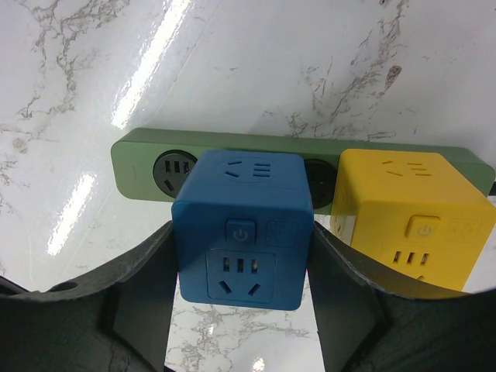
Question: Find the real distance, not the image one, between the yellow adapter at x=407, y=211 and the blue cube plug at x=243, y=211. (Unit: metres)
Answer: 0.072 m

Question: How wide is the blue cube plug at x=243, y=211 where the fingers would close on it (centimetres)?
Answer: 5.8 cm

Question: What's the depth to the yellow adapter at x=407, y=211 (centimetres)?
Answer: 13.3 cm

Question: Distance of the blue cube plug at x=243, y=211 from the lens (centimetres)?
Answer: 12.4 cm

